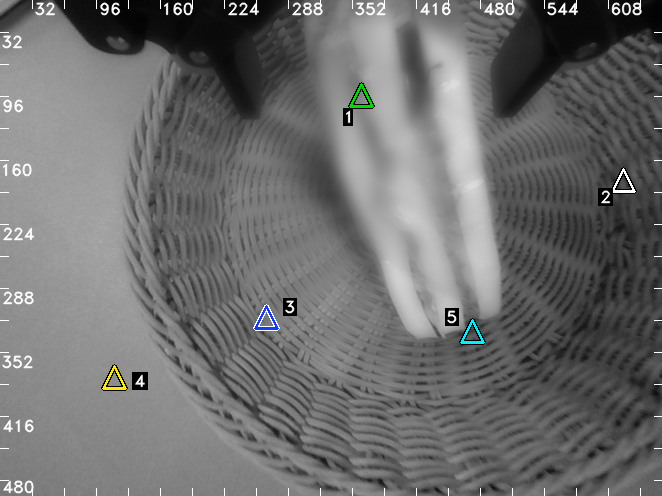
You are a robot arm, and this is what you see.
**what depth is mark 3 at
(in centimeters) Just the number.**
21

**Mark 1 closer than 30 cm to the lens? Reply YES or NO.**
YES

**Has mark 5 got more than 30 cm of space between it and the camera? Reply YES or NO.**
NO

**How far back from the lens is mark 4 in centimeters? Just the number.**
22

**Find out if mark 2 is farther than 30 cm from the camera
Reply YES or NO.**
NO

